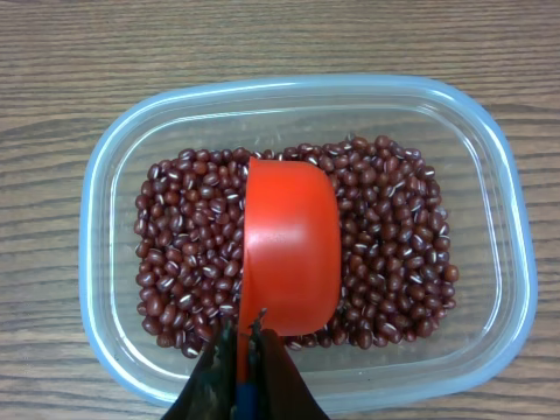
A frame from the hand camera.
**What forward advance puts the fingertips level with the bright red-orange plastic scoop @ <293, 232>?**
~1.6 centimeters

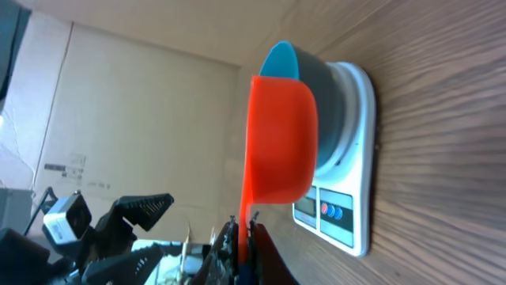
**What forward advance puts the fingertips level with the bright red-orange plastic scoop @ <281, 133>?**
~2.0 centimeters

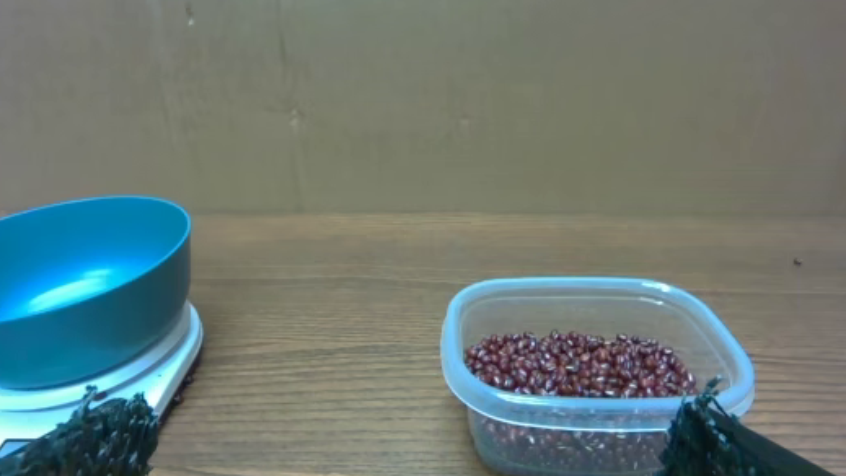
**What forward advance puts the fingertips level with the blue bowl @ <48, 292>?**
~26.8 centimeters

